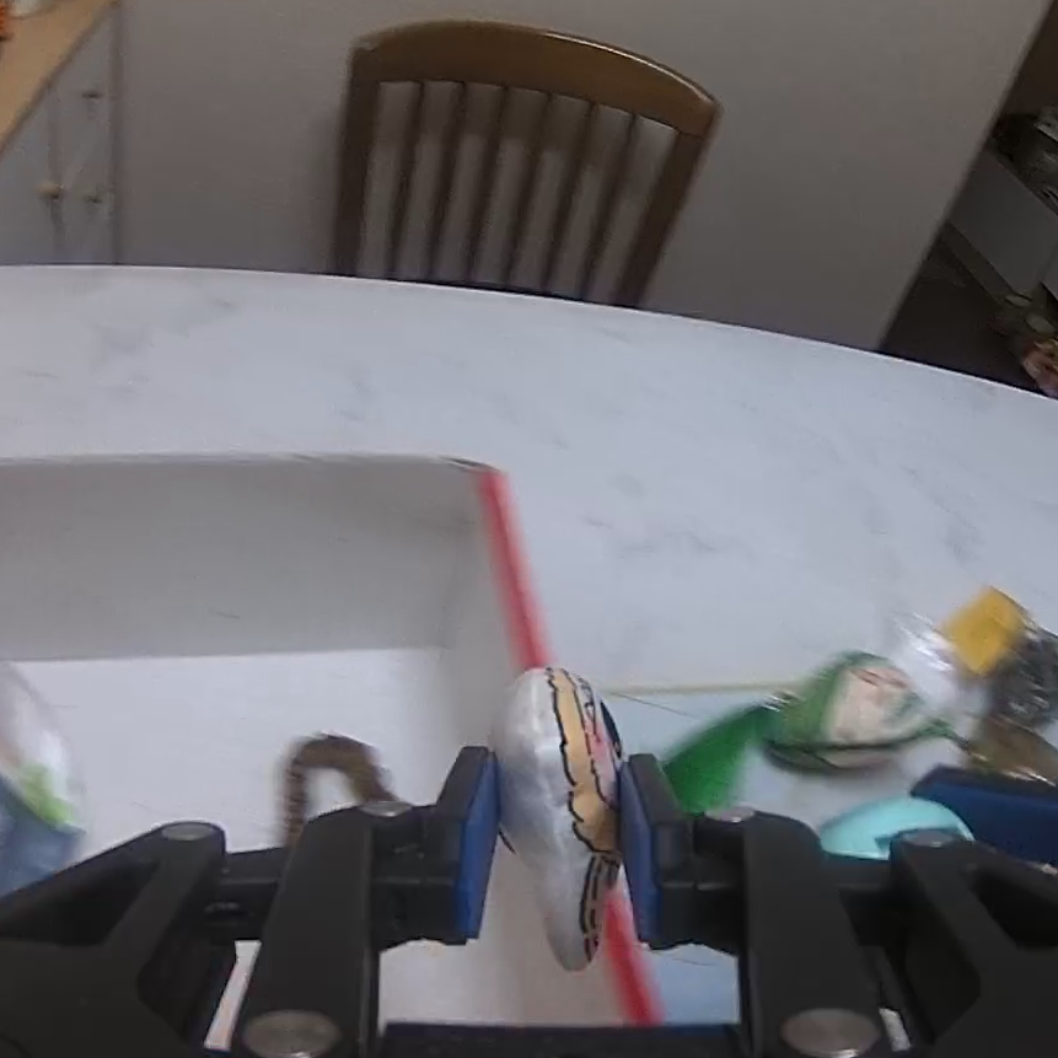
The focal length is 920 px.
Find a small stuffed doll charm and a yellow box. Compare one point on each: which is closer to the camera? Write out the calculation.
Small stuffed doll charm: pixel (567, 803), depth ≈ 14.1 cm
Yellow box: pixel (991, 618), depth ≈ 45.7 cm
Depths: 14.1 < 45.7
Answer: small stuffed doll charm
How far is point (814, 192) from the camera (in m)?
1.28
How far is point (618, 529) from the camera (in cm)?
47.3
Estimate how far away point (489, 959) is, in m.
0.30
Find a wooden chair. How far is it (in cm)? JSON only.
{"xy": [517, 164], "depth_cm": 108.6}
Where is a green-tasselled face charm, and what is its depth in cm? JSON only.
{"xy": [843, 710], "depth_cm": 37.9}
